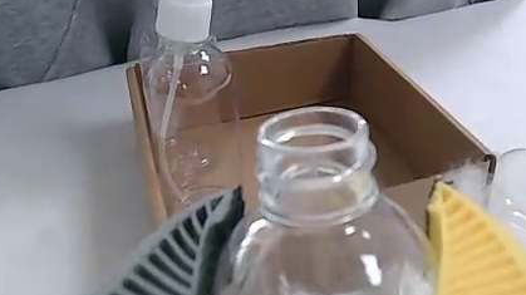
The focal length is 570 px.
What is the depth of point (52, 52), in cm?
41.8
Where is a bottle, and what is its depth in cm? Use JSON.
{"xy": [325, 288], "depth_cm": 9.5}
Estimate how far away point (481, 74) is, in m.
0.426
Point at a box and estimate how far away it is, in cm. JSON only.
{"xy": [332, 70], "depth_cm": 39.6}
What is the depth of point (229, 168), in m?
0.303
